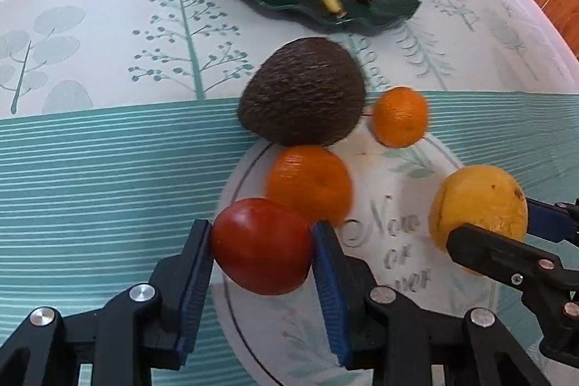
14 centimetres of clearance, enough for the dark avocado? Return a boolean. true
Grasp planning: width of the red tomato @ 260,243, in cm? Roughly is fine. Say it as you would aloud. four centimetres
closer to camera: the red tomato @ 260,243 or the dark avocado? the red tomato
